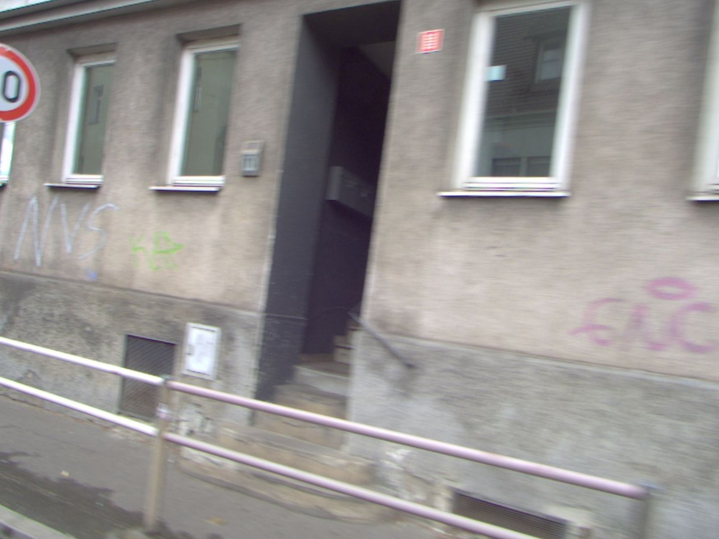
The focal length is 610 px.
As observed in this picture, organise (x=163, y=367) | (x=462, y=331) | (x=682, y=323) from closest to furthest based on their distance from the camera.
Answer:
(x=682, y=323) < (x=462, y=331) < (x=163, y=367)

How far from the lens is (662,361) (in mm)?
3663

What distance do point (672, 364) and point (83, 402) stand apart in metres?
5.23

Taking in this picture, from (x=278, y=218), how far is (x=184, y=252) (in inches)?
40.5

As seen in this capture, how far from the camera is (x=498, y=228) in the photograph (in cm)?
420

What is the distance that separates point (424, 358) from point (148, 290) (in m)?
2.89

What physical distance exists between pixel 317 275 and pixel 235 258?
1.08 meters

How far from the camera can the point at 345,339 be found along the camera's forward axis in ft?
22.4

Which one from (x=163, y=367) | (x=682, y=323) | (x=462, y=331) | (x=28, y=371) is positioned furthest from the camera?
(x=28, y=371)

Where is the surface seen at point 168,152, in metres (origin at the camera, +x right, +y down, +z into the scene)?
(-1.88, -1.09, 5.99)

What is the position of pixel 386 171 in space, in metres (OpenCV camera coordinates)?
(0.20, -0.70, 4.68)

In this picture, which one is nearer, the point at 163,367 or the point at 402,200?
the point at 402,200

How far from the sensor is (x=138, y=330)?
222 inches

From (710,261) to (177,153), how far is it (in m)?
4.62

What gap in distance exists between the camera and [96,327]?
592 centimetres

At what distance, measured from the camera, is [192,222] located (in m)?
5.59

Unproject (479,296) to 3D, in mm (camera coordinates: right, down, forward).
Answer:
(817, 186, 4215)

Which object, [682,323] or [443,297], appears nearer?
[682,323]

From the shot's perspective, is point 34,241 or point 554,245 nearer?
point 554,245

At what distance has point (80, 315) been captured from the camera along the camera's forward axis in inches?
238

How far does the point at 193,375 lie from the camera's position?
5.28 meters

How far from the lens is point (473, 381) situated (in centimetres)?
415

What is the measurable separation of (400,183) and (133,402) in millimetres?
3253
